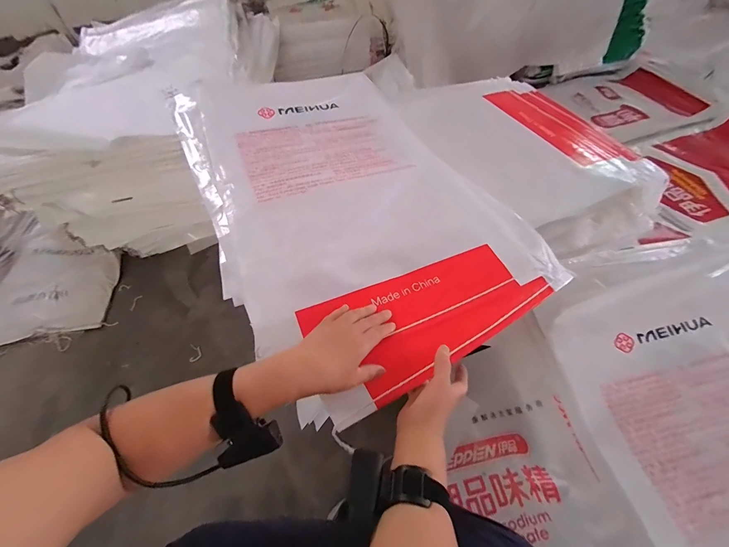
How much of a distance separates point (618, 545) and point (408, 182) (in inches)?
31.99

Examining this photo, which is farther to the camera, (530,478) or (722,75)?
(722,75)

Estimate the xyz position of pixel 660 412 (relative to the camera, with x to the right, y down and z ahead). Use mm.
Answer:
(634, 298, 676)

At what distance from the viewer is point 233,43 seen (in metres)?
1.20

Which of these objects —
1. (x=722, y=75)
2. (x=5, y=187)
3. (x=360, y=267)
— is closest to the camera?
(x=360, y=267)

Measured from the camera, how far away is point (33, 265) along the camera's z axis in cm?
123.0

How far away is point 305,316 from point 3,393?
3.954 ft

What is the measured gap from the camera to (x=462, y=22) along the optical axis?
1.36 m

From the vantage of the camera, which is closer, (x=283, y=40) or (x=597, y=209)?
(x=597, y=209)

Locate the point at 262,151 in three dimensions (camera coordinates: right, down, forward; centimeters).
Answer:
(-23.8, -28.5, 73.8)

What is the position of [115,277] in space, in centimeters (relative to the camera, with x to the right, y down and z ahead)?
(-92.5, 1.6, 117.0)

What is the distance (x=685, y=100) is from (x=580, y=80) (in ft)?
1.57

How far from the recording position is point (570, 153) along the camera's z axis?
0.74 metres

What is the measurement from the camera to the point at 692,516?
586 mm

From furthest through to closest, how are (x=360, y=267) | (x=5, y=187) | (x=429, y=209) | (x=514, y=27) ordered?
(x=514, y=27) → (x=5, y=187) → (x=429, y=209) → (x=360, y=267)

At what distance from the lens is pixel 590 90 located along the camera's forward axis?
1.66m

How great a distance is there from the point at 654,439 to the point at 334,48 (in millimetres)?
1766

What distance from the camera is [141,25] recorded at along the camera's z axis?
52.88 inches

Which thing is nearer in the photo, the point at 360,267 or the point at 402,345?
the point at 402,345

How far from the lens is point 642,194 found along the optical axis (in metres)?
0.68

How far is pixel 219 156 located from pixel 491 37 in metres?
1.37

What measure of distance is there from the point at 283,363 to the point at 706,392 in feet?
2.93

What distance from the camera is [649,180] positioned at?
26.71 inches
